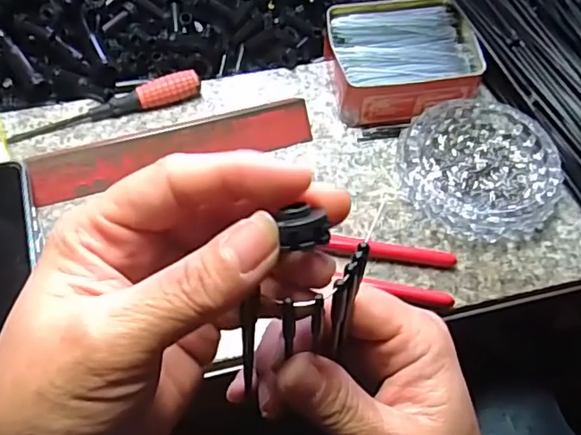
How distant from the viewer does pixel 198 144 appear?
18.10 inches

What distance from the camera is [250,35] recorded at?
534 millimetres

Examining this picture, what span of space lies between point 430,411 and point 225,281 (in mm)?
100

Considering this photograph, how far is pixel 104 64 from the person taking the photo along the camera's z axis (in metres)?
0.498

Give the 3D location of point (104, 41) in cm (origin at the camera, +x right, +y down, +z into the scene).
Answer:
(-17.0, -16.1, 51.8)

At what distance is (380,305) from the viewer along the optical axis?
0.691 feet

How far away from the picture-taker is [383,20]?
0.511m

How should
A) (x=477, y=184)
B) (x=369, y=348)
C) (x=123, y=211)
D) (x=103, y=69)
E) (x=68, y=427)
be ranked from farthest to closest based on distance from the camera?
(x=103, y=69), (x=477, y=184), (x=369, y=348), (x=123, y=211), (x=68, y=427)

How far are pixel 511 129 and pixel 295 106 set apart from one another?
0.182 metres

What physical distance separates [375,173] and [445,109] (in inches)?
3.20

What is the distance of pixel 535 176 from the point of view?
0.450 metres

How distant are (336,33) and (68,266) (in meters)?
0.393

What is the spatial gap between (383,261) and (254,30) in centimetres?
25.5

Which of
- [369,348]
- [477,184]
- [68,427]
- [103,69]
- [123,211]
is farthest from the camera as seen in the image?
[103,69]

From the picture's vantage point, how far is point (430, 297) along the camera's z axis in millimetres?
408

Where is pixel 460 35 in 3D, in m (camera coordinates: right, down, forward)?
(0.155, -0.166, 0.515)

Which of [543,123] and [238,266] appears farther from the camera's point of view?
[543,123]

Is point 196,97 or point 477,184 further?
point 196,97

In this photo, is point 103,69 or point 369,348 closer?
point 369,348

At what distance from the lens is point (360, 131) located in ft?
1.609

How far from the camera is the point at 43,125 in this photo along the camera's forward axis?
0.493 meters

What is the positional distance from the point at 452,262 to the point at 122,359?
32.0cm

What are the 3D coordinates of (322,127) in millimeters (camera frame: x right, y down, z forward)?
(28, -78, 493)
